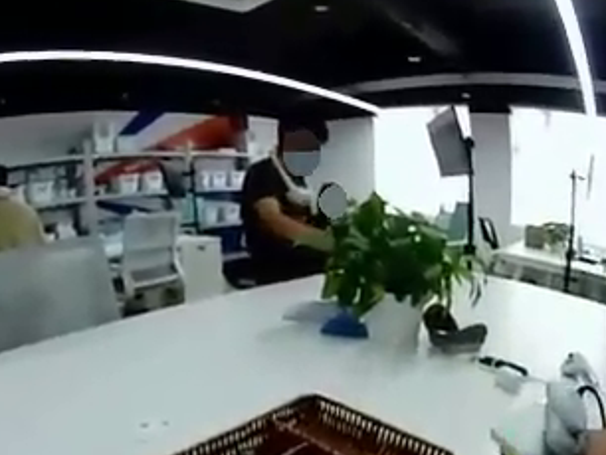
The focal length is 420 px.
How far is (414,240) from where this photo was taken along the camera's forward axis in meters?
0.853

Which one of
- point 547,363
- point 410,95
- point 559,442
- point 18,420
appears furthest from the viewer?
point 410,95

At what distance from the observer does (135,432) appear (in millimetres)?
524

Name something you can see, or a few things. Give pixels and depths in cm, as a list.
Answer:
- potted plant (385, 256): 86.7 cm

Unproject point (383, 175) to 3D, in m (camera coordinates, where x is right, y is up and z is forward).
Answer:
(1.180, 0.806, 6.061)

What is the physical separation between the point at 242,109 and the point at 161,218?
10.994 ft

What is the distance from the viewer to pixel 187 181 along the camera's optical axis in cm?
419.0

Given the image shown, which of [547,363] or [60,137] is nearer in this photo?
[547,363]

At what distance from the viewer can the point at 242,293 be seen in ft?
4.594

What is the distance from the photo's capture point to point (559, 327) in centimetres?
115.9

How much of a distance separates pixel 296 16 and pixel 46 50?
225.1 centimetres

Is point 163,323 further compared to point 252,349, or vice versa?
point 163,323

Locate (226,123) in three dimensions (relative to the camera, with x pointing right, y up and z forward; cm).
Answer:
(-101.8, 154.2, 590.0)

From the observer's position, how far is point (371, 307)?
90.9 cm

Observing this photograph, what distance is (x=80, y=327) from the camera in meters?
1.118

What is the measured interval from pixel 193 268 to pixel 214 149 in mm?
3064

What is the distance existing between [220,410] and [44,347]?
0.578 m

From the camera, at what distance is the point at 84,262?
118.9cm
